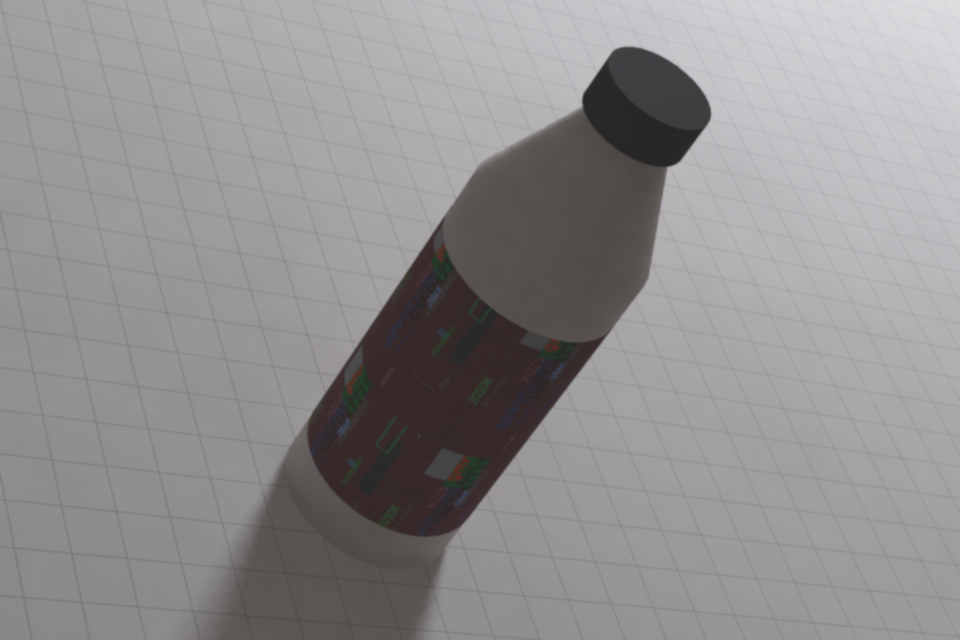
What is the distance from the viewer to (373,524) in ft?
2.142

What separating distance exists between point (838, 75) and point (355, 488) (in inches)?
17.40

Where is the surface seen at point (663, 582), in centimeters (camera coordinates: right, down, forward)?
(5.6, 8.0, 72.1)

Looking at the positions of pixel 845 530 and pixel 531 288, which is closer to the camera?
pixel 531 288

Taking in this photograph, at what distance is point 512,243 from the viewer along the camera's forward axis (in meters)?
0.596

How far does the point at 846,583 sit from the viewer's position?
2.515 ft

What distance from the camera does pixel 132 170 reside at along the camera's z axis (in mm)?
733

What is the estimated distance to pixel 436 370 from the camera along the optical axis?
2.036ft

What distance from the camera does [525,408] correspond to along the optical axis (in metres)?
0.628

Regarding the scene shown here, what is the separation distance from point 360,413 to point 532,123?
9.94 inches

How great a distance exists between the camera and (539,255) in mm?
595

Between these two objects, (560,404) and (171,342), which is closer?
(171,342)

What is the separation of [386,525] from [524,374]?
6.7 cm

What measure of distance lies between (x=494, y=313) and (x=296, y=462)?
0.092 meters

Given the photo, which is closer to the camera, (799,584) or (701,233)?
(799,584)

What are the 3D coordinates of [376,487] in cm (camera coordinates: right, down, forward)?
(-2.8, 4.6, 64.5)

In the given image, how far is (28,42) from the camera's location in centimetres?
75.2

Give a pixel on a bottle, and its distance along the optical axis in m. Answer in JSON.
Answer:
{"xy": [495, 318], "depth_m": 0.606}
